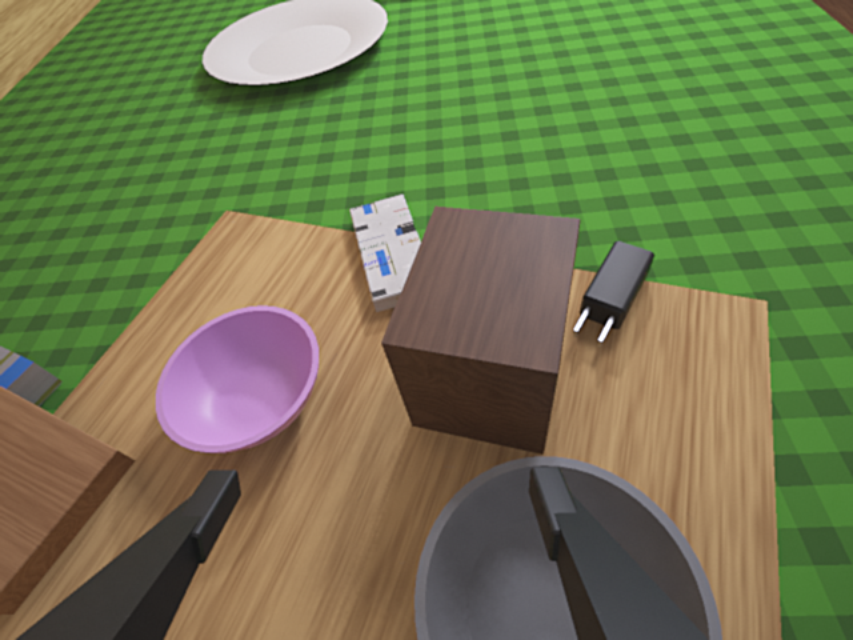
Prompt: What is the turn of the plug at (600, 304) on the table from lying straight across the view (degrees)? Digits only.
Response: 57

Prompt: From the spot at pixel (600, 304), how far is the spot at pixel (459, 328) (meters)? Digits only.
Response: 0.102

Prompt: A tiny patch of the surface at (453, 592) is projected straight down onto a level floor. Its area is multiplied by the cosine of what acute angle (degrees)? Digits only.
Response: 49

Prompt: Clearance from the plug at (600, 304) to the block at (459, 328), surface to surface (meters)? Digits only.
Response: 0.006

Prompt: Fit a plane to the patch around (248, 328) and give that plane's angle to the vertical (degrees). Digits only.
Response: 29

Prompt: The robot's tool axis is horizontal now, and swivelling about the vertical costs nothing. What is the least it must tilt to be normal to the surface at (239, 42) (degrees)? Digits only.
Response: 71

